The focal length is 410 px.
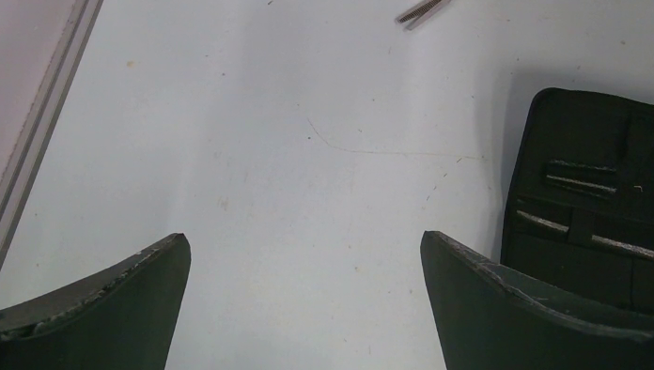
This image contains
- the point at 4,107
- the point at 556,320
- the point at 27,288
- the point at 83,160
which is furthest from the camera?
the point at 4,107

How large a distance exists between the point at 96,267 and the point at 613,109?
17.04 inches

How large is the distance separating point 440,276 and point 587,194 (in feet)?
0.889

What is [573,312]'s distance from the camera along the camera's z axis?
7.5 centimetres

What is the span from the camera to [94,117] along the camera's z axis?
1.182 ft

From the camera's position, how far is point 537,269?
320 millimetres

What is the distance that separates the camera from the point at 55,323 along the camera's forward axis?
0.227 ft

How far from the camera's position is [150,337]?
0.110 metres

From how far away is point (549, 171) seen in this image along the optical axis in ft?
1.108

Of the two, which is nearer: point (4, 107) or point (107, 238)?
point (107, 238)

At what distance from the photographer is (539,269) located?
0.320 metres

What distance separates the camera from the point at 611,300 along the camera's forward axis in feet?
1.027

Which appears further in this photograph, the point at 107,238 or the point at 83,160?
the point at 83,160

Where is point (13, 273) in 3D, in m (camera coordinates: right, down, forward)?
(-0.255, 0.072, 0.313)

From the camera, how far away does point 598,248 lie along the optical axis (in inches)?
12.87

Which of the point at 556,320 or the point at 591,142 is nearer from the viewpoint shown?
the point at 556,320

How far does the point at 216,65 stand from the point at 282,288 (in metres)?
0.218

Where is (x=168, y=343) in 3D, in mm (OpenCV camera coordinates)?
(-50, 50, 124)

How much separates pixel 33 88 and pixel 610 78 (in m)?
0.573

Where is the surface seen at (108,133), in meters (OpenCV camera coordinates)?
(-0.198, -0.046, 0.356)

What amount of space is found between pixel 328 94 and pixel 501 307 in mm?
309

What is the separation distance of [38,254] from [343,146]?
270 millimetres

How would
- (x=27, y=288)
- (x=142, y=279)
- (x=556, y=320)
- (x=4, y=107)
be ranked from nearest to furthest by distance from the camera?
(x=556, y=320), (x=142, y=279), (x=27, y=288), (x=4, y=107)
